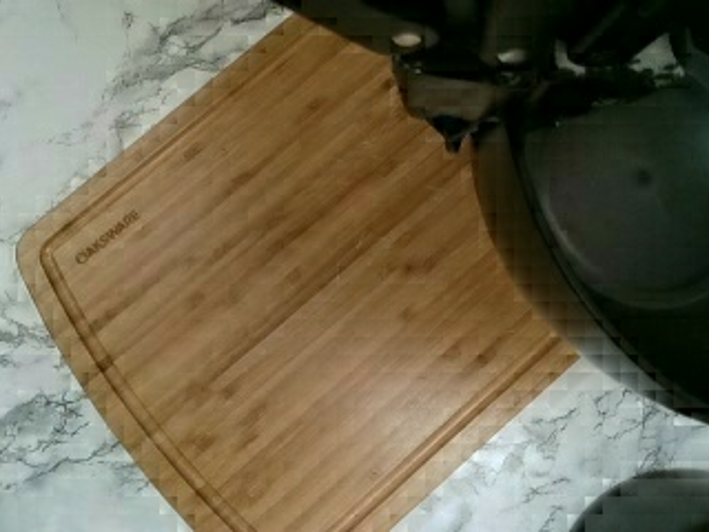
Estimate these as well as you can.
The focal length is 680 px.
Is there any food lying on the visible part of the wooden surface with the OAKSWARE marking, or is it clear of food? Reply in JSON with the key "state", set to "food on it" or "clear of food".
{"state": "clear of food"}
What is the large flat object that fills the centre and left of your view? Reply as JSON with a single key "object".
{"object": "wooden cutting board"}
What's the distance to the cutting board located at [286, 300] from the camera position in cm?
about 43.4 centimetres
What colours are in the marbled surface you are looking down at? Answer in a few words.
White with grey veins
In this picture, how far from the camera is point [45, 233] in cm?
about 45.8 centimetres
